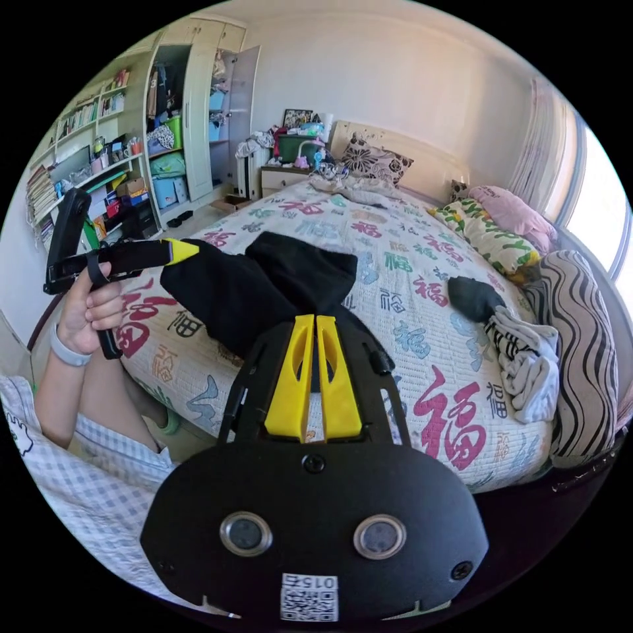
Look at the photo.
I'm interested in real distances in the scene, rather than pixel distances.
Input: The spot at pixel (426,302) to the spot at pixel (455,417), how far? Roughly is fine. Answer in a sentence.
Output: The distance is about 31 cm.
Input: The spot at pixel (193,334) is less than 10 cm from camera, true? Reply YES or NO.
Output: NO.
Input: Find the distance between the spot at pixel (424,302) and the camera. Roughly is fine. Answer in a sentence.
Output: The camera is 47 cm from the spot at pixel (424,302).
